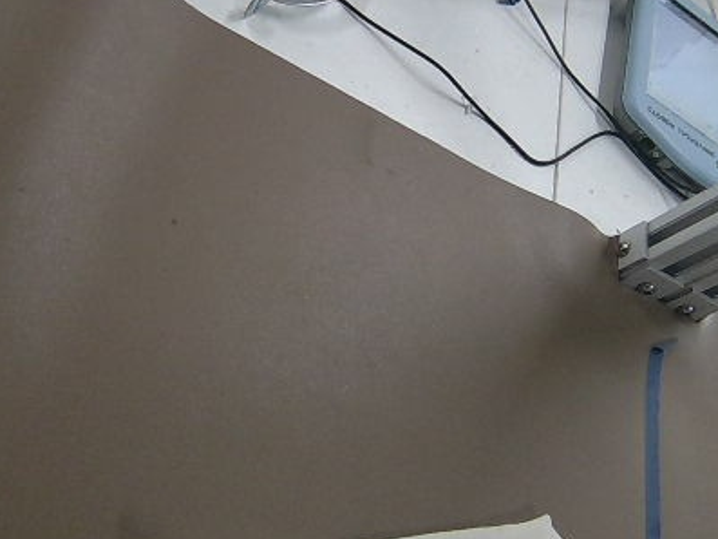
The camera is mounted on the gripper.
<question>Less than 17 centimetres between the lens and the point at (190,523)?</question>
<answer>no</answer>
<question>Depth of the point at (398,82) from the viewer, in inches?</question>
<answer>24.1 inches</answer>
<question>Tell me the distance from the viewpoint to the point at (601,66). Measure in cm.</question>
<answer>75.9 centimetres</answer>
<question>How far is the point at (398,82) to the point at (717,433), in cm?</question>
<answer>31.8 centimetres</answer>
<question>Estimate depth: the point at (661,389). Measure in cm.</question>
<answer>46.7 centimetres</answer>
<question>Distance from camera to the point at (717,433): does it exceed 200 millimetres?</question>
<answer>yes</answer>
